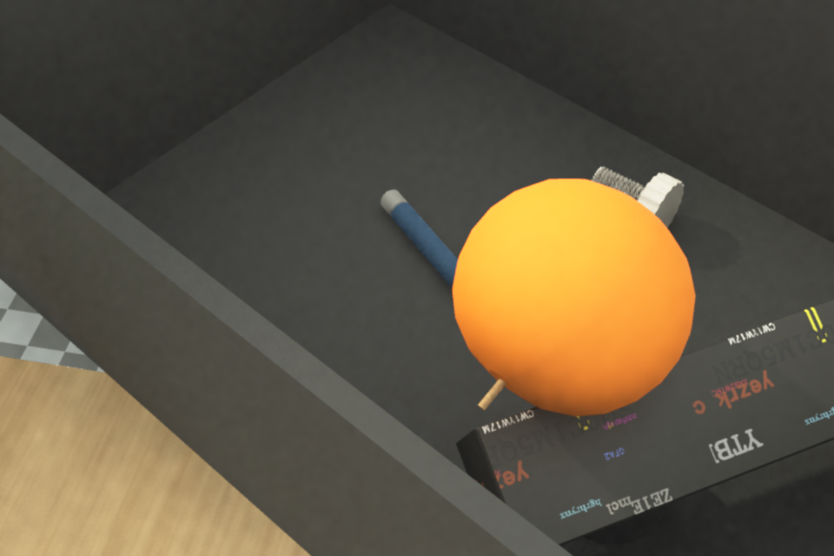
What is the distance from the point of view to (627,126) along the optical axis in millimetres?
536

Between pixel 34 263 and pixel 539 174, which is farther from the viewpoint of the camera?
pixel 539 174

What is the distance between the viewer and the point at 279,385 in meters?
0.320

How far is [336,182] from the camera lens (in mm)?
523

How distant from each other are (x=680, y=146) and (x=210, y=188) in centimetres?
21.7

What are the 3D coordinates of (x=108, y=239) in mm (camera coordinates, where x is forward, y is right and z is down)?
(352, -96, -12)

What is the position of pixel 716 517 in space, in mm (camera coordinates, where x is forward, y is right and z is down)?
(406, 107, 86)

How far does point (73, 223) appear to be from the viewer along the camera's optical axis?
1.209ft

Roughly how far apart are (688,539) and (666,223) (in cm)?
14.8

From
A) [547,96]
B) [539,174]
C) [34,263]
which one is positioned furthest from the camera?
[547,96]

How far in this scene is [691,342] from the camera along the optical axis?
457mm

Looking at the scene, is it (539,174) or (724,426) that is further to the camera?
(539,174)

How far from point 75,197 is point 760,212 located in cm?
29.7

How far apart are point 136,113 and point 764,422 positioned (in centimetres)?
30.6

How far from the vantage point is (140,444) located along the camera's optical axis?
0.438m

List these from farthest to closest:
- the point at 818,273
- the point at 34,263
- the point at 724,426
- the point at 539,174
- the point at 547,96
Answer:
1. the point at 547,96
2. the point at 539,174
3. the point at 818,273
4. the point at 34,263
5. the point at 724,426

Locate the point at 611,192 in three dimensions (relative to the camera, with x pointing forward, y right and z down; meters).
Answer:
(0.324, 0.055, -0.024)

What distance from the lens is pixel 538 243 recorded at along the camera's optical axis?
1.019 ft

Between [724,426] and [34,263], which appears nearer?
[724,426]

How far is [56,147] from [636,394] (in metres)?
0.287

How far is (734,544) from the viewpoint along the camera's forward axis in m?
0.399

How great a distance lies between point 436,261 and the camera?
0.480 m

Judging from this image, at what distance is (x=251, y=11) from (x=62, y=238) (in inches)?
7.45
